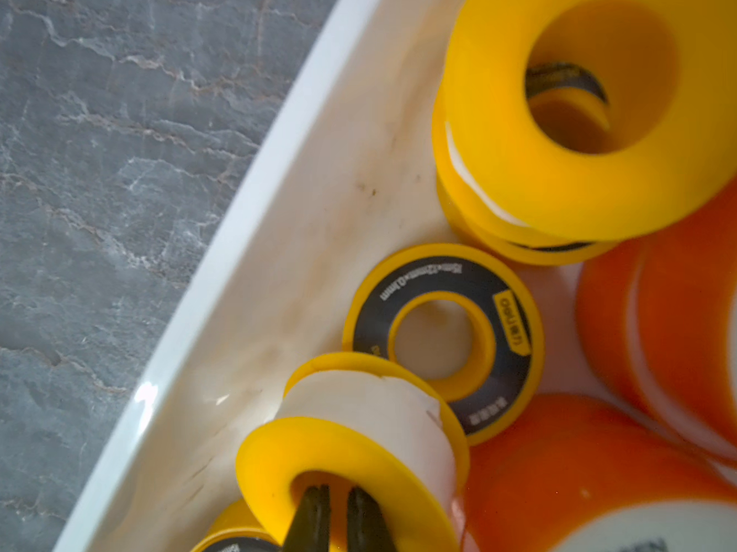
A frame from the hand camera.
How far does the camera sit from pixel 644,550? I'd say 71 mm.
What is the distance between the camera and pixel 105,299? The depth is 129 mm.
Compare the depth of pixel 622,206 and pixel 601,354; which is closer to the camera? I'd say pixel 622,206.
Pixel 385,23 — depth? I'd estimate 62 mm.
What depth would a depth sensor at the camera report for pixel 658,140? About 76 mm from the camera.
